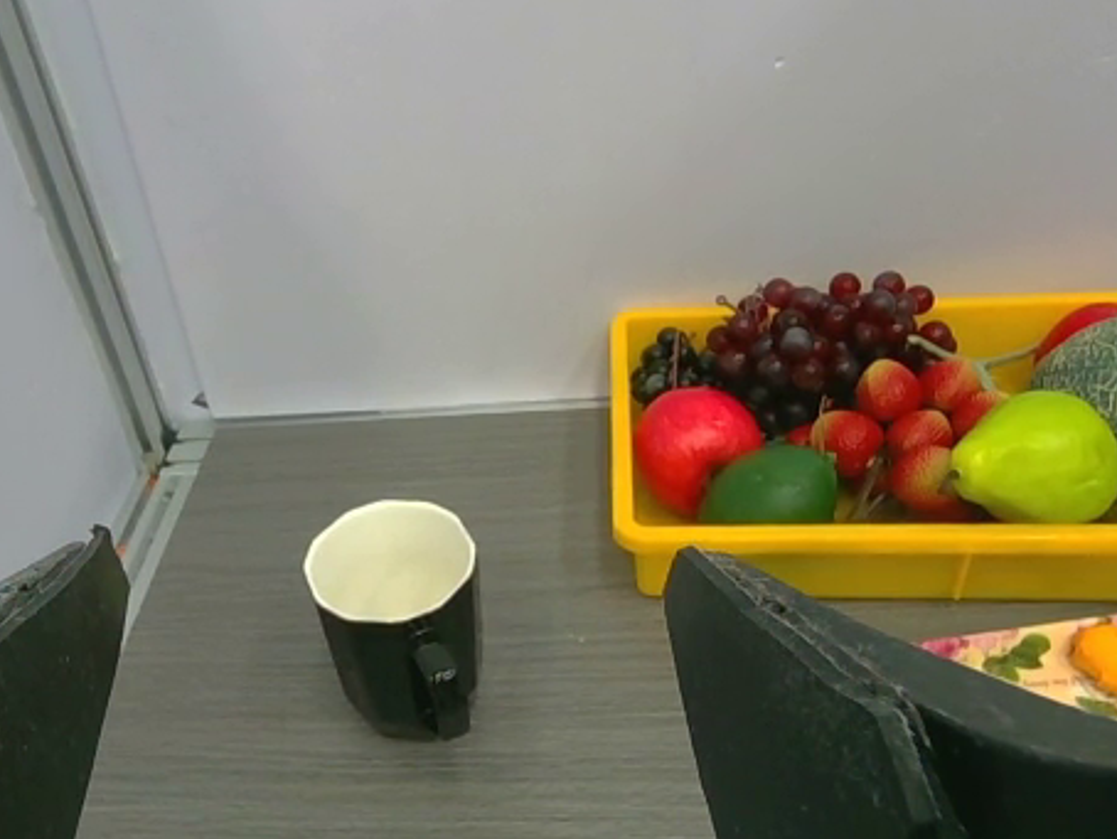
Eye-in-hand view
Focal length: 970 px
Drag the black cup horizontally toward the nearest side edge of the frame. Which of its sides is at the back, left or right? Right.
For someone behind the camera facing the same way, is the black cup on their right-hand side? No.
